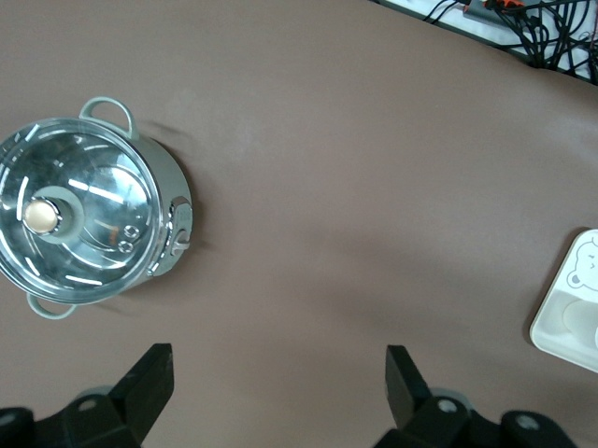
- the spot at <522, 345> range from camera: 0.62 m
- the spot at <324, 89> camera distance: 0.58 m
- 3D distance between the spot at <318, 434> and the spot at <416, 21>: 0.71 m
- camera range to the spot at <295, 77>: 0.57 m
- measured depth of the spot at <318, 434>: 0.64 m
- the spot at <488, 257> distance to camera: 0.60 m
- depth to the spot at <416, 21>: 0.56 m
